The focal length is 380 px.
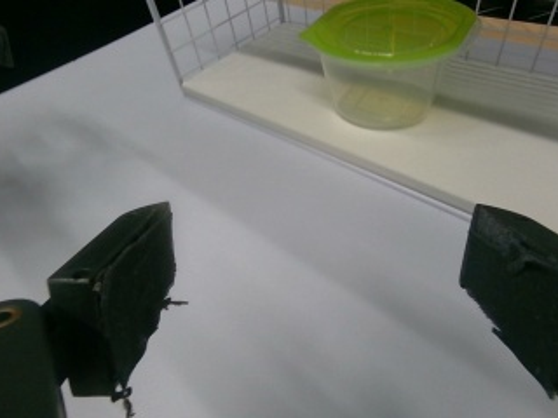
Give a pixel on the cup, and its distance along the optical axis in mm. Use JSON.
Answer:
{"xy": [384, 65], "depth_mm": 220}

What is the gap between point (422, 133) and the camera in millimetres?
265

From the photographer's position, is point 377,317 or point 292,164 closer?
point 377,317

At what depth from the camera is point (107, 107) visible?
15.31 inches

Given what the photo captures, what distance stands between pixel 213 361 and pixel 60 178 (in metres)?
0.221

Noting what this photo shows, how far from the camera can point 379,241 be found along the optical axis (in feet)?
0.741

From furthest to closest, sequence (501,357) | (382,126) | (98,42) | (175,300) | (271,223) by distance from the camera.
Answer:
(98,42)
(382,126)
(271,223)
(175,300)
(501,357)

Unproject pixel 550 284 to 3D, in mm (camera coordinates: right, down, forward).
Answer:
(50, 14, 69)

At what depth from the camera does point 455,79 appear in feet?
0.998

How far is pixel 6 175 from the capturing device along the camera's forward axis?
0.333 meters

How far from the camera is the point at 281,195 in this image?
10.40 inches

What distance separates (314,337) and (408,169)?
0.123 m

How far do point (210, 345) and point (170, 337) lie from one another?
0.024 m

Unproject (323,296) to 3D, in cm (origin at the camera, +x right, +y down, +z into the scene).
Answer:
(2.4, 4.8, 20.6)

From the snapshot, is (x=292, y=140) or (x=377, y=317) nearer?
(x=377, y=317)

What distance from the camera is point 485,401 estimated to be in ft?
0.527

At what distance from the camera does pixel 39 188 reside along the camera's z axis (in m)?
0.311

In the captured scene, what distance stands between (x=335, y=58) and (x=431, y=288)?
0.148 metres
